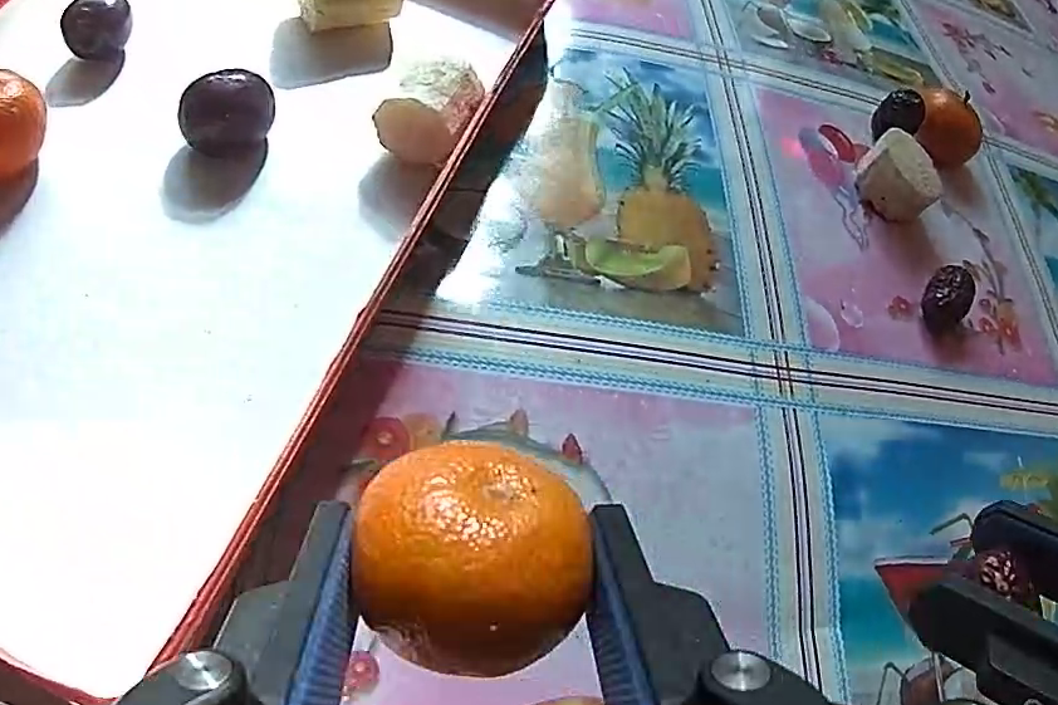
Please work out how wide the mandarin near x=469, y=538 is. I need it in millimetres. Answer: 34 mm
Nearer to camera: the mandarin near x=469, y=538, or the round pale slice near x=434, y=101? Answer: the mandarin
